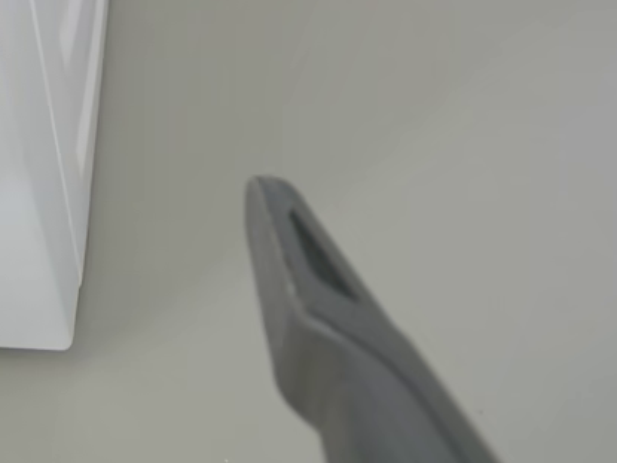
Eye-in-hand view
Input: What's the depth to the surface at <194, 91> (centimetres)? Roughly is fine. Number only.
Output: 60
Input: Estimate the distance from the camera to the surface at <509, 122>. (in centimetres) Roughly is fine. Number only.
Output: 62
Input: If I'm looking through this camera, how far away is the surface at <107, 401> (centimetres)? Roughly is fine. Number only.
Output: 45
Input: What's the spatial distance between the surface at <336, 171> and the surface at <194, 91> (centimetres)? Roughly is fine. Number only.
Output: 13
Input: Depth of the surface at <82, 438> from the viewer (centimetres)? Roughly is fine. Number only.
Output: 44
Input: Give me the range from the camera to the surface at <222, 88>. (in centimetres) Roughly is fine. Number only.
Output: 60
